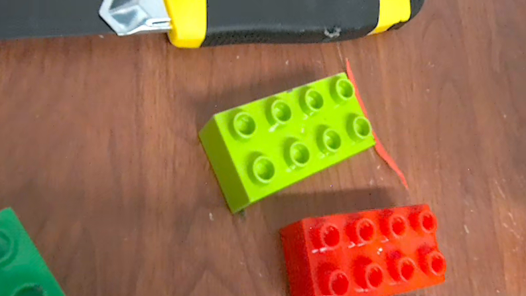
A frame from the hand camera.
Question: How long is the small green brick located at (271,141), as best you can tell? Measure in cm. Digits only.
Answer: 6.5

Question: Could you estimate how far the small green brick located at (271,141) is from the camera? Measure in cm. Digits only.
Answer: 16.1

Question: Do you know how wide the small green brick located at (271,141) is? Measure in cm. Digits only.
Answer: 3.0

